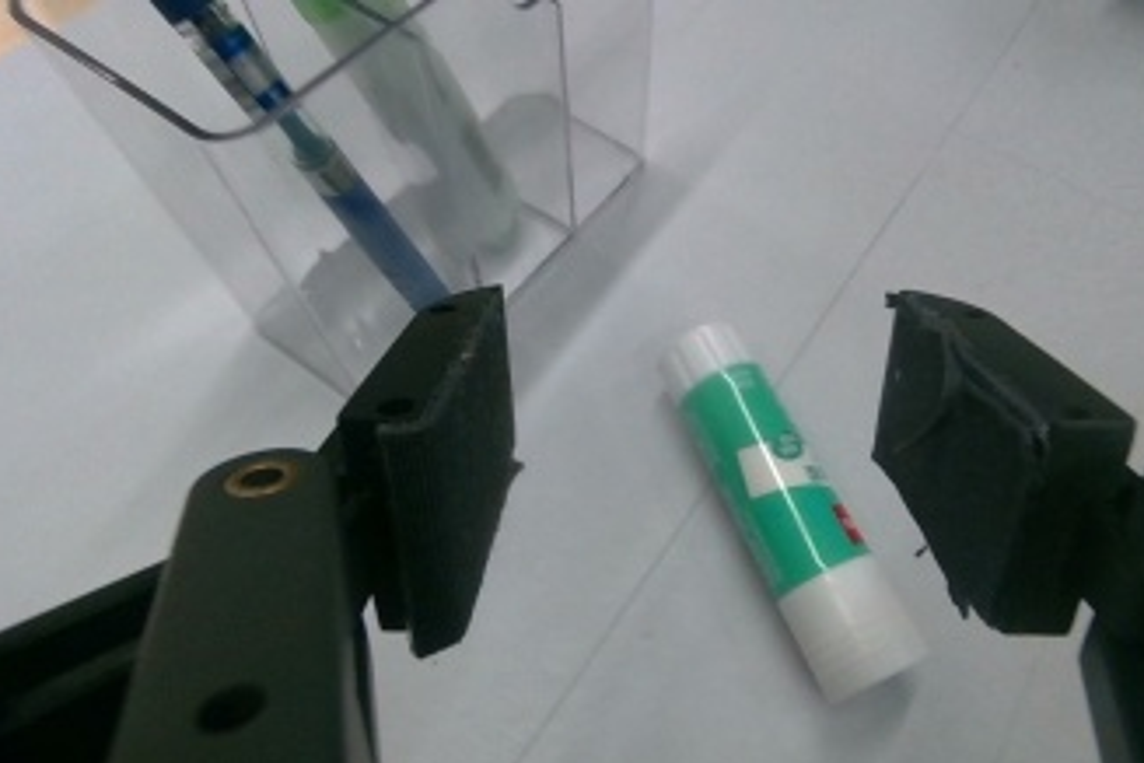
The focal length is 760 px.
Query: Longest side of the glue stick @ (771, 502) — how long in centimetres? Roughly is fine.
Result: around 9 cm
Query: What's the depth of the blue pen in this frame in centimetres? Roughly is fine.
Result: around 14 cm
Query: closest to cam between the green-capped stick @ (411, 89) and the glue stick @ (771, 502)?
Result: the green-capped stick
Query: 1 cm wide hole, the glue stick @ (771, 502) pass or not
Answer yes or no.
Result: no
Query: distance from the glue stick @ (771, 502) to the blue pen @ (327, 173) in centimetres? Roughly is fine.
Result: around 12 cm
